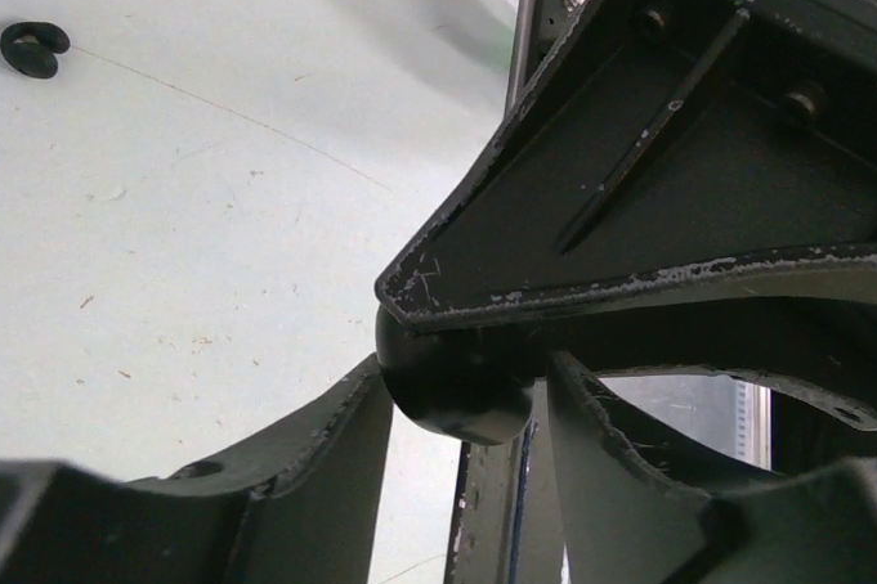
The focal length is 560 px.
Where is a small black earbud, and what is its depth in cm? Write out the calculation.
Position in the image: (31, 39)
Edge pixels: (19, 72), (44, 22)
Apparent size = sqrt((44 - 19)**2 + (72 - 22)**2) = 56 px
Real size ~ 2.5 cm
Depth = focal length * real size / apparent size = 560 * 2.5 / 56 = 25.0 cm
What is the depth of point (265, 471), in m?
0.070
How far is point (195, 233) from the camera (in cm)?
28.9
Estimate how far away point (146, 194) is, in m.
0.275
